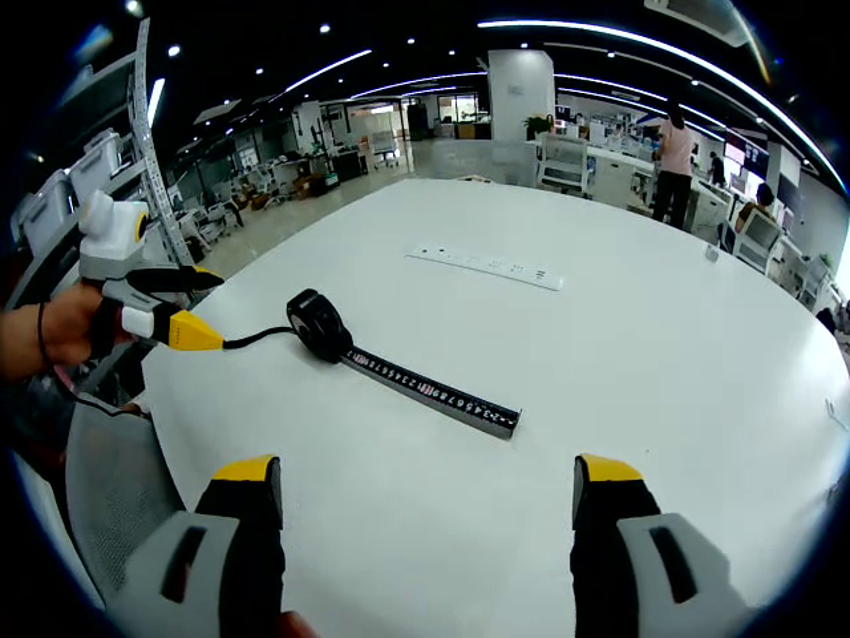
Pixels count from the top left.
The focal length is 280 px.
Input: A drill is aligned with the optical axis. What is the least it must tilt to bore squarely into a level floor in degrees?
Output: 49 degrees.
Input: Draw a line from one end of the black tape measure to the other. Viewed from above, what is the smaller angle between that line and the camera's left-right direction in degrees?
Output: 31 degrees.
